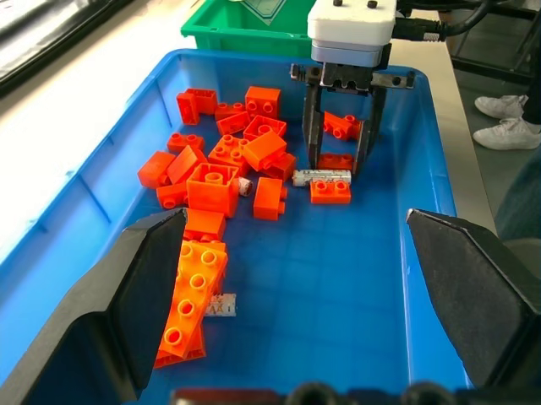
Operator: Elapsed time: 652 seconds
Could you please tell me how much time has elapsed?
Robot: 652 seconds
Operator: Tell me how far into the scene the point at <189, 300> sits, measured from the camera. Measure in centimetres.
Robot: 17.6
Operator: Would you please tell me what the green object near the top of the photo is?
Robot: It is a green plastic bin.
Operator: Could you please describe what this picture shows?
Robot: A blue bin holds a scattering of bright orange toy bricks and a few whitish cylindrical items, with a robotic gripper reaching in and dark gripper fingers at the left and right edges.
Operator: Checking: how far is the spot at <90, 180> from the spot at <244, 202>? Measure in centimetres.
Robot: 10.5
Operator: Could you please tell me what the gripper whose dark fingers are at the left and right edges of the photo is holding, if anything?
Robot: Nothing that can be seen.
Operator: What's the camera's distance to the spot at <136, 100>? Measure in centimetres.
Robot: 25.2
